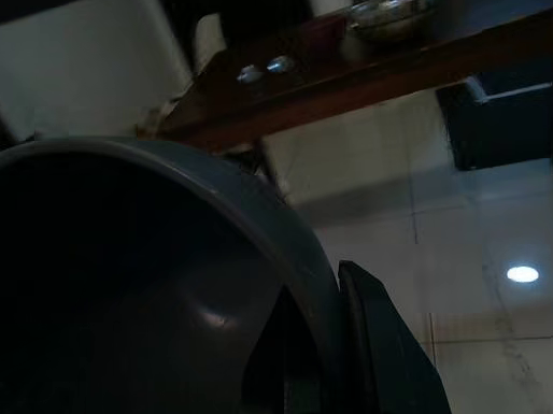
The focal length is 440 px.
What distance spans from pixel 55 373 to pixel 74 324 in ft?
0.044

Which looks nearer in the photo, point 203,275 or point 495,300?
point 203,275

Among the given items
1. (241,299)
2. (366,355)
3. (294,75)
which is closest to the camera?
(366,355)

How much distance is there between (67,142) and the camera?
73 mm

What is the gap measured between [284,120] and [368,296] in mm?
698

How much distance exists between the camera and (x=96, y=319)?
0.125 metres

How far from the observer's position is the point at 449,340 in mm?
984

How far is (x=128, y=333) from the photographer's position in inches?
5.05

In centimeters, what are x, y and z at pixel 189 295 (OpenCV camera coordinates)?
(-2.7, 2.7, 13.5)

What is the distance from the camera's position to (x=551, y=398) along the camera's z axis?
0.821 metres

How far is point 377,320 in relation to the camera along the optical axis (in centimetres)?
7.6

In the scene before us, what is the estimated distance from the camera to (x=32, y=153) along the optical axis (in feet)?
0.244

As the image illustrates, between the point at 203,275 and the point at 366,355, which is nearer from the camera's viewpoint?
the point at 366,355

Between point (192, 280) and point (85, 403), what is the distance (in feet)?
0.143

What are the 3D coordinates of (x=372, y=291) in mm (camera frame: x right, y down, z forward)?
(19, 17, 86)

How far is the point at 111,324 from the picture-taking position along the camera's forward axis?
0.416 ft

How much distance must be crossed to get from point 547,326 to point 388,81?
659 mm

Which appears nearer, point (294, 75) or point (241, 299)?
point (241, 299)

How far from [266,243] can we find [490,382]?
98.6cm

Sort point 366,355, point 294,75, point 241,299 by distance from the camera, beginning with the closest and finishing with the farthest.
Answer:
1. point 366,355
2. point 241,299
3. point 294,75

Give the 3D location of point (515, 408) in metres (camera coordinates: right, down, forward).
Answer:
(0.459, 0.386, 0.825)

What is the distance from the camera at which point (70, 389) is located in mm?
114

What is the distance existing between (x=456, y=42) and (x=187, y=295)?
26.33 inches
